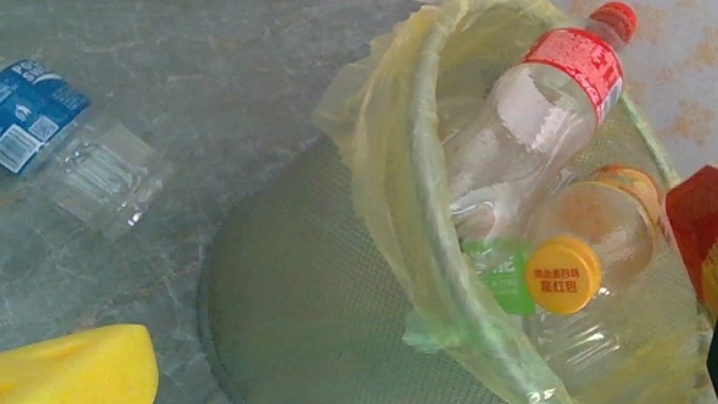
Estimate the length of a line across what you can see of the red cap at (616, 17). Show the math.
True size ≈ 2.8 cm
Endpoints: (601, 6), (634, 29)
Size in pixels = √((634 - 601)² + (29 - 6)²) = 40 px
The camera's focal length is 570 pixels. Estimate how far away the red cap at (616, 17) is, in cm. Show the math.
Distance from the camera = focal length × true size / size in pixels = 570 × 2.8 / 40 = 39.9 cm
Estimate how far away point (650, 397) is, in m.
0.307
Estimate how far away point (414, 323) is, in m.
0.238
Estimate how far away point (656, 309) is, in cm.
37.4
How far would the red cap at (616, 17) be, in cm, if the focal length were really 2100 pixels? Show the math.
Distance from the camera = focal length × true size / size in pixels = 2100 × 2.8 / 40 = 147.0 cm
